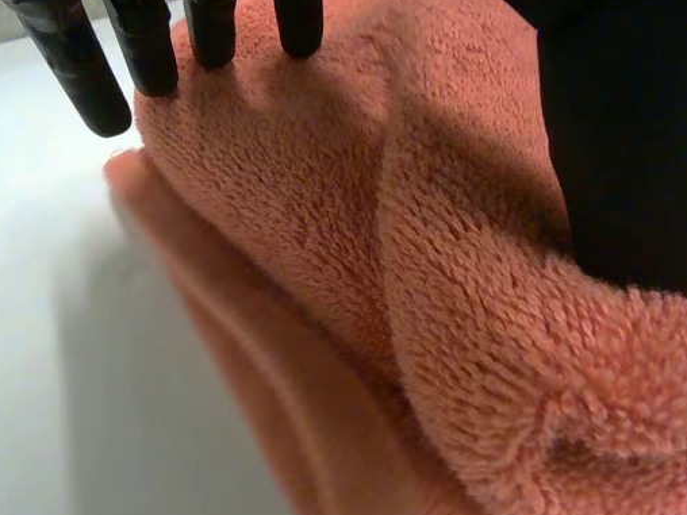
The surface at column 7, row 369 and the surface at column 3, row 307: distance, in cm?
about 3.9 cm

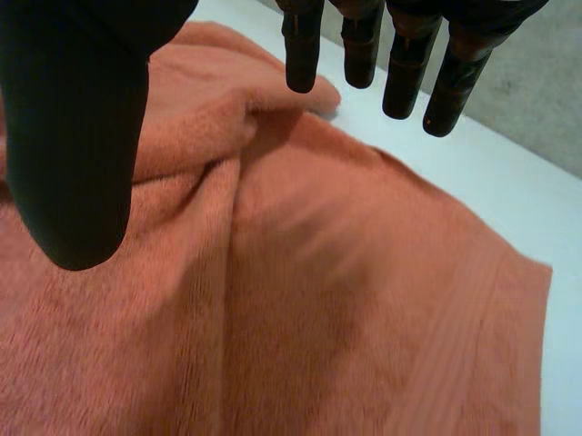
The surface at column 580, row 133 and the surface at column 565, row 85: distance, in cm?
about 8.4 cm

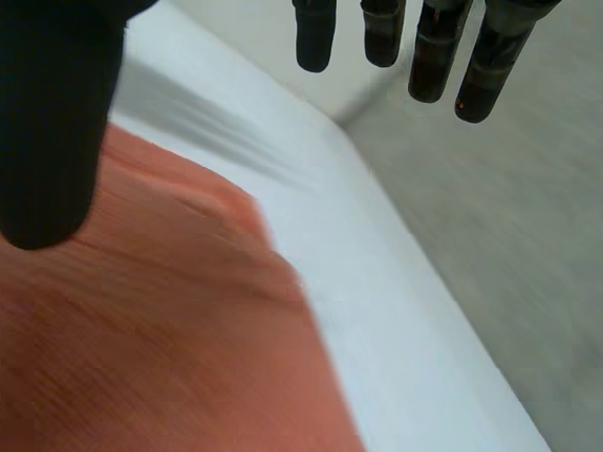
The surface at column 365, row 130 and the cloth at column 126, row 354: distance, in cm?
about 73.8 cm

